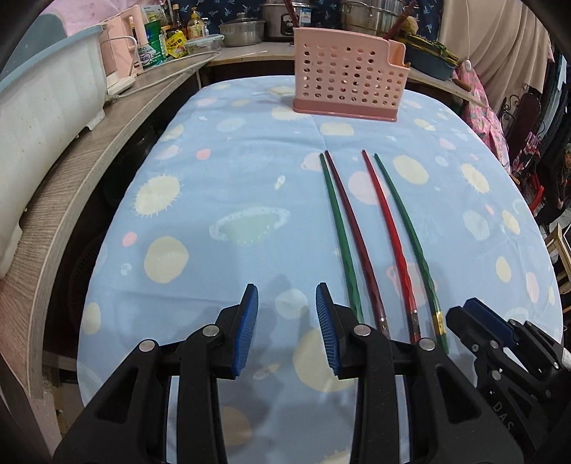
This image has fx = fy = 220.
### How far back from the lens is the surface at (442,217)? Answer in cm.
Approx. 20.4 centimeters.

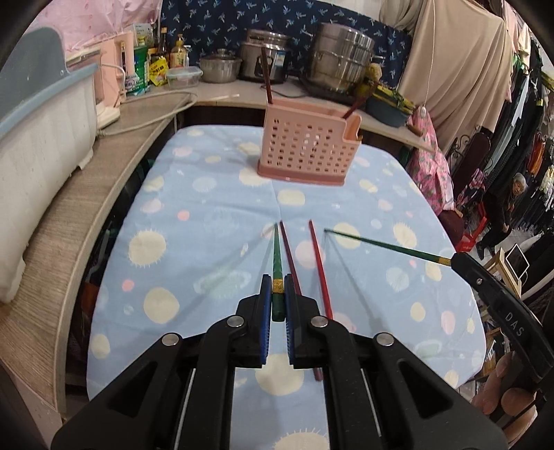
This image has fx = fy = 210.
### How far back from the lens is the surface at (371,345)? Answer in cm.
Approx. 6.2 centimeters.

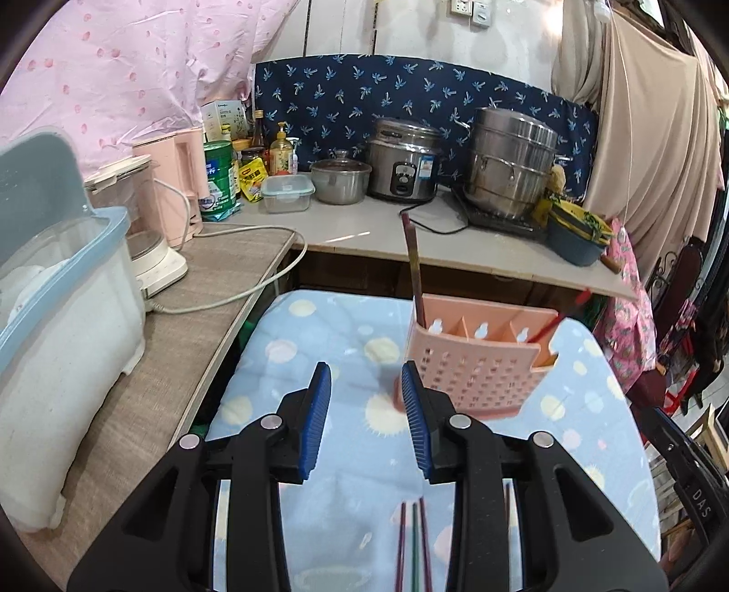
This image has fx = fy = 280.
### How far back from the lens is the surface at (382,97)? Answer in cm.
Approx. 86.2 centimeters.

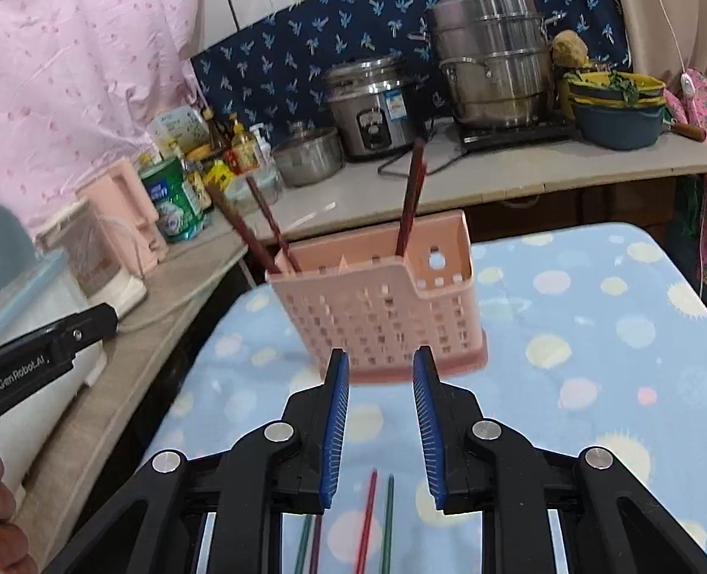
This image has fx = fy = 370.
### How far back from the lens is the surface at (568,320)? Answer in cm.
Approx. 35.6 centimeters.

